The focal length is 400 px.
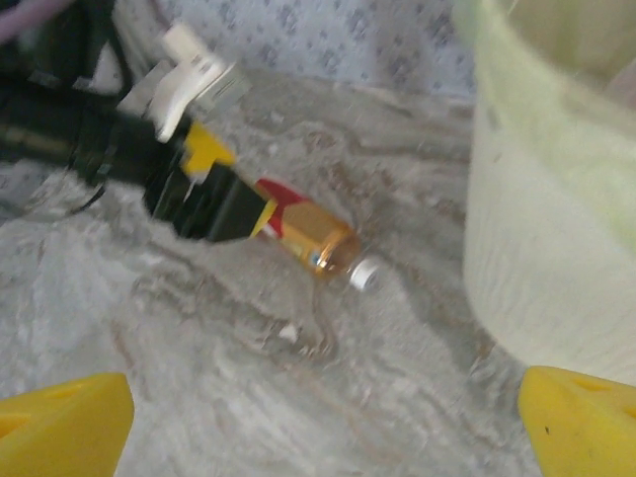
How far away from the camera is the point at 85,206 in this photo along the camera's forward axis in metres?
0.591

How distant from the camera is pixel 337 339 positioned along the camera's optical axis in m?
0.418

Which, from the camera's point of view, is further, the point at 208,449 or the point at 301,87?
the point at 301,87

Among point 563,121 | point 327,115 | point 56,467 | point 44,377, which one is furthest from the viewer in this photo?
point 327,115

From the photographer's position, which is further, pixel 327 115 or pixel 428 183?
pixel 327 115

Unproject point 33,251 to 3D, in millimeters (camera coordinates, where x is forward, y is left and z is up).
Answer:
(578, 417, -19)

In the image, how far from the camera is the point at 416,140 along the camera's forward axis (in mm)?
546

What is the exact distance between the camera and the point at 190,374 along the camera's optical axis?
429 mm

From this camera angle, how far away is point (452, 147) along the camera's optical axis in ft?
1.729

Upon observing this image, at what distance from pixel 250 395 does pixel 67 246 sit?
36.8 centimetres

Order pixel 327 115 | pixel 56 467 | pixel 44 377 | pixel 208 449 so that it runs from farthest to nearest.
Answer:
pixel 327 115, pixel 44 377, pixel 208 449, pixel 56 467

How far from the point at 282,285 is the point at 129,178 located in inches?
8.82

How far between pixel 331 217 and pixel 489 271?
18.0 cm

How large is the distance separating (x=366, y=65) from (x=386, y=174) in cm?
19.7

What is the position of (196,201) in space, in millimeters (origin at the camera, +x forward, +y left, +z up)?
(289, 88, 27)

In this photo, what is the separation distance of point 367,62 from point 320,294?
0.369 meters

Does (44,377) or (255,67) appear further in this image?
(255,67)

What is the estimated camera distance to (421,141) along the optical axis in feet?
1.783

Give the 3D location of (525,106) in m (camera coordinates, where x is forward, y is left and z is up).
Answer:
(0.166, -0.088, 0.056)

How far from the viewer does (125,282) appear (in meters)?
0.515

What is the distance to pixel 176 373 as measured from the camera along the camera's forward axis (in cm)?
43.3

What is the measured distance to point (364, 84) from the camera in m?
0.633

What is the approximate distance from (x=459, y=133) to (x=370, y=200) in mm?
161
